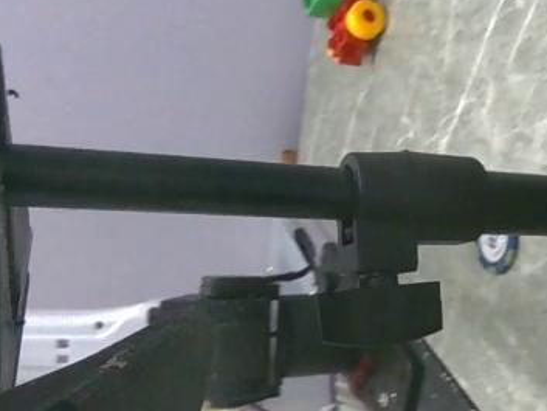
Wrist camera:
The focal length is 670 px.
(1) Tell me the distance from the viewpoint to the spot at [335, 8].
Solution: It's about 523 mm away.
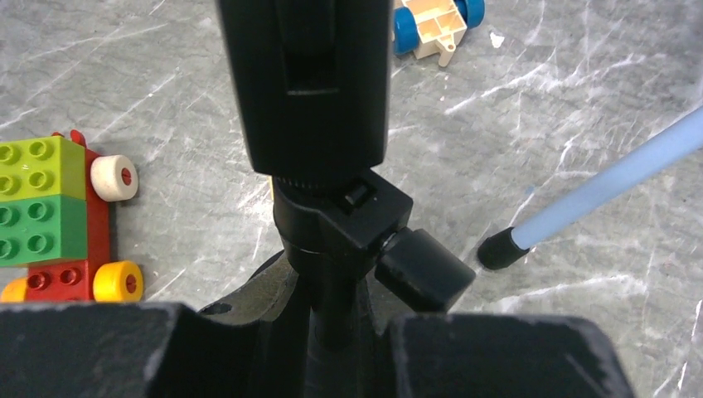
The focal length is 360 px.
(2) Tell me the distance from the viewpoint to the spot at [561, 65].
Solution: It's about 251 mm away.
